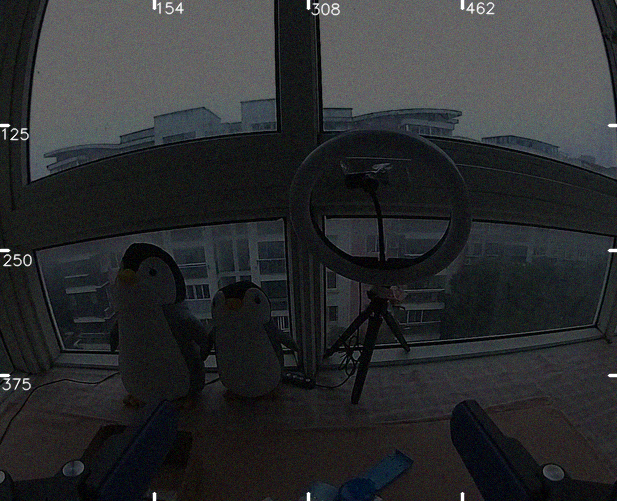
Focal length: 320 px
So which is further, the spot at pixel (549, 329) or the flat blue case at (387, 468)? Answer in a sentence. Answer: As for the spot at pixel (549, 329) and the flat blue case at (387, 468), the farther away is the spot at pixel (549, 329).
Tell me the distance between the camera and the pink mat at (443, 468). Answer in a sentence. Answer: Measured from the camera, the pink mat at (443, 468) is 14 in away.
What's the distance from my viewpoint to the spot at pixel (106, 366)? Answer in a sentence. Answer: The distance from the camera to the spot at pixel (106, 366) is 25 in.
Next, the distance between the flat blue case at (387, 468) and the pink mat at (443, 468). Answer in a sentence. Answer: A straight line from the flat blue case at (387, 468) to the pink mat at (443, 468) would be 3 in long.
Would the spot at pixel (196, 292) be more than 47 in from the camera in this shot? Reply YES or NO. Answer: NO
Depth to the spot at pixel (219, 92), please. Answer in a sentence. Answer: From the lens, the spot at pixel (219, 92) is about 21 in away.
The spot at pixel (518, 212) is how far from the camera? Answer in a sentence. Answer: The photo places the spot at pixel (518, 212) at a depth of 22 in.
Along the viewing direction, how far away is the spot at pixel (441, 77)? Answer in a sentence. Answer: The distance from the camera to the spot at pixel (441, 77) is 22 in.
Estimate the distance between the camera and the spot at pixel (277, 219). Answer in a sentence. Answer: Looking through the camera, the spot at pixel (277, 219) is about 24 in away.
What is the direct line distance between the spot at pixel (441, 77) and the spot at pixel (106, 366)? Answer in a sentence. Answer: The distance from the spot at pixel (441, 77) to the spot at pixel (106, 366) is 38 in.
